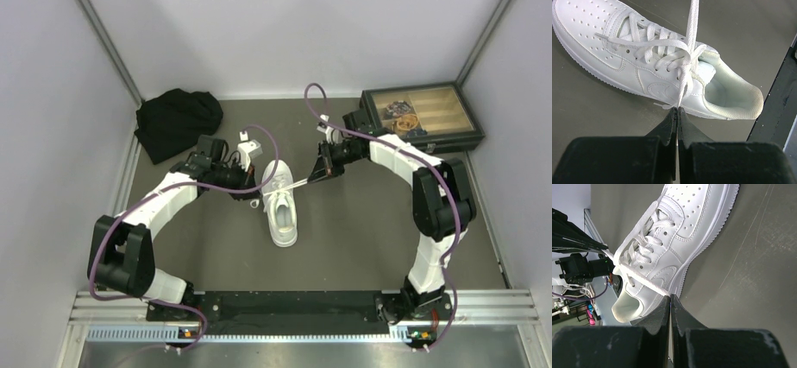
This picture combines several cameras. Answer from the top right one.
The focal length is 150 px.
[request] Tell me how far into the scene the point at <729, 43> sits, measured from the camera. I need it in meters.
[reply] 0.314
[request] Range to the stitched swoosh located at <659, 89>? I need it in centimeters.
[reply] 18.5
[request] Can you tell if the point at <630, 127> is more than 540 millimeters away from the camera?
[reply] No
